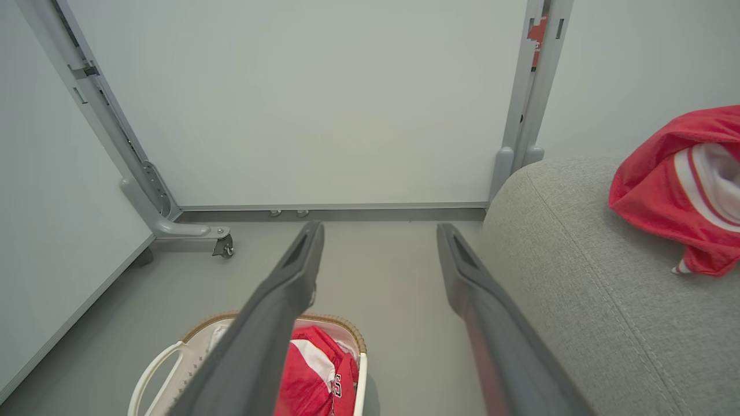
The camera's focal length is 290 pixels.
(1) Checking: how far is the surface at (533, 198) from my camera right now? Roughly is fine. Answer in a sentence.
Solution: Looking through the camera, the surface at (533, 198) is about 0.39 meters away.
(2) Compare the surface at (197, 242) with the surface at (91, 372): which one is closer to the camera? Answer in a sentence.
Solution: Out of the surface at (197, 242) and the surface at (91, 372), closest to the camera is the surface at (91, 372).
(3) Which lies at the greater depth: the surface at (440, 201) or the surface at (224, 30)? Answer in a sentence.
Solution: Of the surface at (440, 201) and the surface at (224, 30), the camera is farther from the surface at (440, 201).
(4) Distance from camera to the surface at (89, 101): does it exceed 1 meter? (Y/N)
Solution: N
(5) what is distance of the surface at (95, 137) to the camera
Roughly is fine. Answer in a sentence.
Solution: The surface at (95, 137) is at a depth of 0.66 meters.
(6) Compute the norm of the vector from the surface at (91, 372) to the surface at (197, 242). Roughly is fine. Answer in a sentence.
Solution: Between the surface at (91, 372) and the surface at (197, 242), the distance is 0.44 meters.
